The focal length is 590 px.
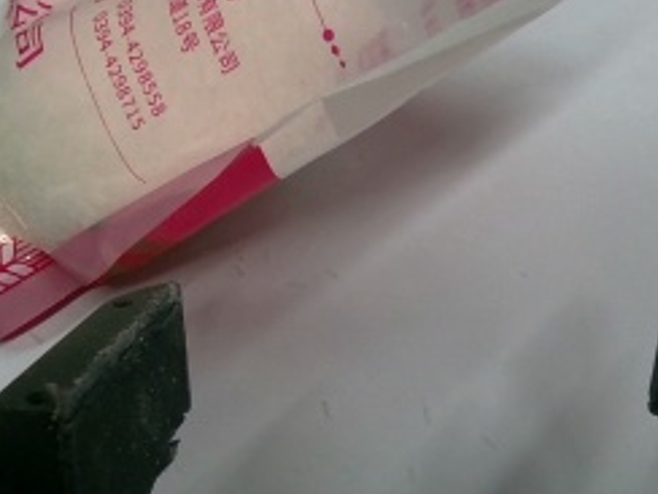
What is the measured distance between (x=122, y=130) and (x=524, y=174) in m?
0.111

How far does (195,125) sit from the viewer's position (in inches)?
3.98

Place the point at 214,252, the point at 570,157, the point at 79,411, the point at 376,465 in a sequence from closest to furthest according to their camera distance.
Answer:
the point at 79,411 < the point at 376,465 < the point at 214,252 < the point at 570,157

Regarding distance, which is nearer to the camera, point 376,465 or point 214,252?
point 376,465

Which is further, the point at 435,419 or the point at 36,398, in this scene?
the point at 435,419

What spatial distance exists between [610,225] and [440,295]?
5.5 cm

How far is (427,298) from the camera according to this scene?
143mm

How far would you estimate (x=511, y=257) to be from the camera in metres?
0.150

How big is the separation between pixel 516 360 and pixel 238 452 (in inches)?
2.59

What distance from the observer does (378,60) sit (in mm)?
90

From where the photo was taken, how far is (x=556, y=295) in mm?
143

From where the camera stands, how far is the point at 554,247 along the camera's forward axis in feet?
0.499

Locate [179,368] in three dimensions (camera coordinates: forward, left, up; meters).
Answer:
(0.093, 0.023, -0.019)

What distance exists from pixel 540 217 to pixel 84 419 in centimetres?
12.8

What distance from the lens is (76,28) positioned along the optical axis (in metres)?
0.108

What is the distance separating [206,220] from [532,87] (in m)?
0.124

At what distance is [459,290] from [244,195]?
0.061 m

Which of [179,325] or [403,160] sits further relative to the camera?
[403,160]

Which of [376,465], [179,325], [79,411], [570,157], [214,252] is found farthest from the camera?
[570,157]

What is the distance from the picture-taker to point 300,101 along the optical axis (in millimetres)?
95

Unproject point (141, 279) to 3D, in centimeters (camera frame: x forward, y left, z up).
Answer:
(14.7, 4.6, -0.8)

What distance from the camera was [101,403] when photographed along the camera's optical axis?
0.229 ft

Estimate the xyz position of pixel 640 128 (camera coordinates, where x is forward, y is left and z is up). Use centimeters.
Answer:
(17.9, -9.8, 3.7)
